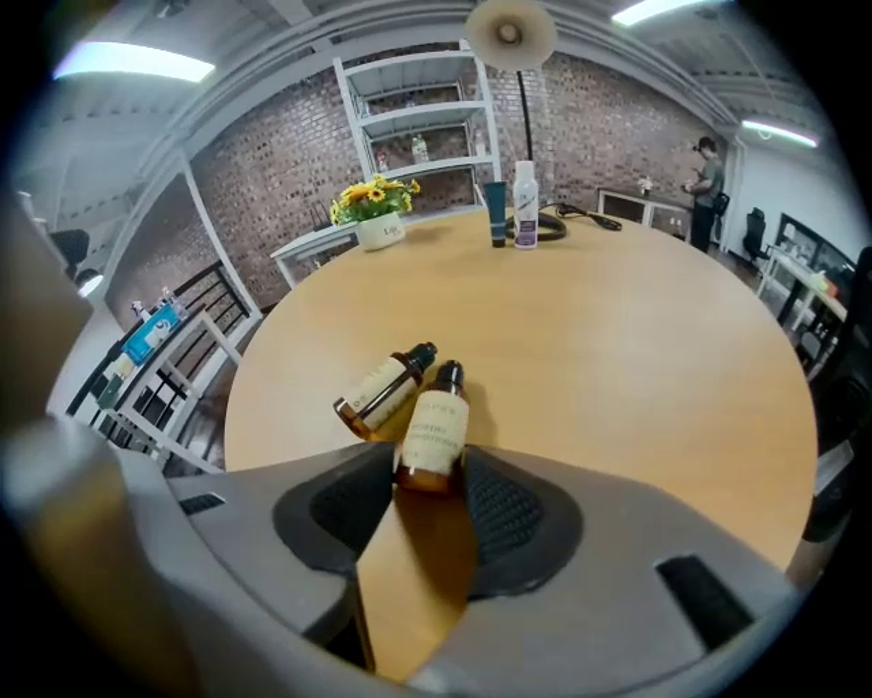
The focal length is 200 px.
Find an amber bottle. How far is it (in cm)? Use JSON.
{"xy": [433, 434], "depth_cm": 10.0}
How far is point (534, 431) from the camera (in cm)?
11.2
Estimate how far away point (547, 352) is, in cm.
15.4
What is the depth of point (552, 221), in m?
0.390
